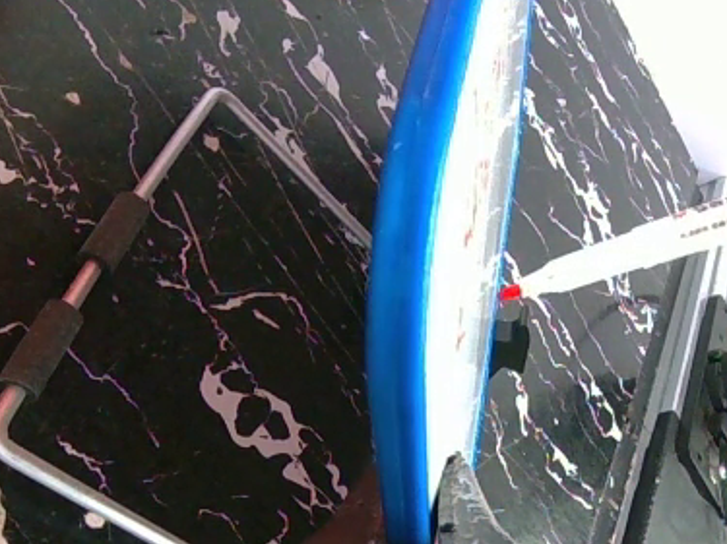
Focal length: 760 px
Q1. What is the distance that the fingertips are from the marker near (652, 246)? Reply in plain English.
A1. Around 82mm, I'd say.

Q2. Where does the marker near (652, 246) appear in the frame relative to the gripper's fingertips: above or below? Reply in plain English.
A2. The marker near (652, 246) appears above the gripper's fingertips in the frame.

